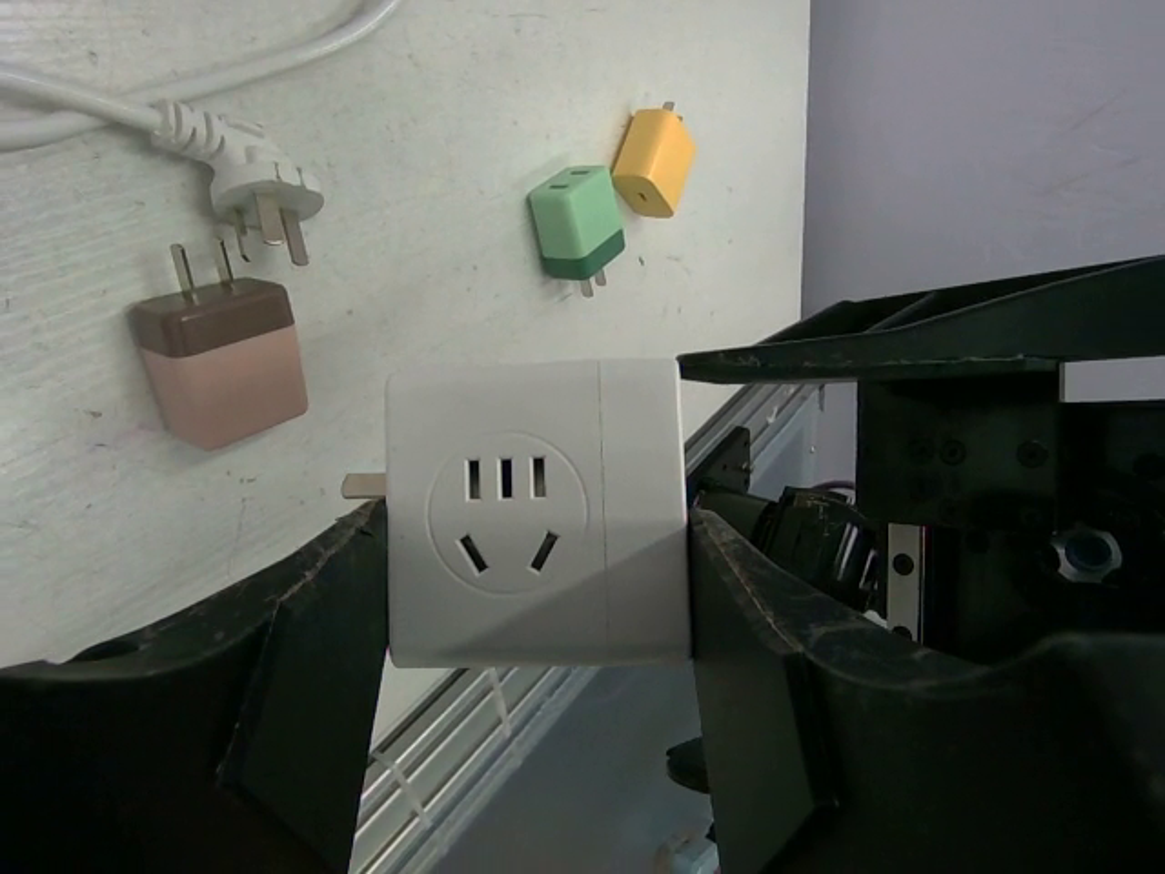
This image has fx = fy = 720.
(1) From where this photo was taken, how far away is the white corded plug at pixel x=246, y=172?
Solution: 211mm.
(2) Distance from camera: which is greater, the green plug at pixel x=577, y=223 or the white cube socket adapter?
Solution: The green plug.
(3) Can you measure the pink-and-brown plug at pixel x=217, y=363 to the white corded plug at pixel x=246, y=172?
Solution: 58mm.
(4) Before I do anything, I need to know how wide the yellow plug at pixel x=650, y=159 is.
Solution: 42mm.
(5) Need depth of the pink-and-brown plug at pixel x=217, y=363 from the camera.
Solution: 213mm.
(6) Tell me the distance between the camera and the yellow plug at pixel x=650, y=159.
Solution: 381mm.
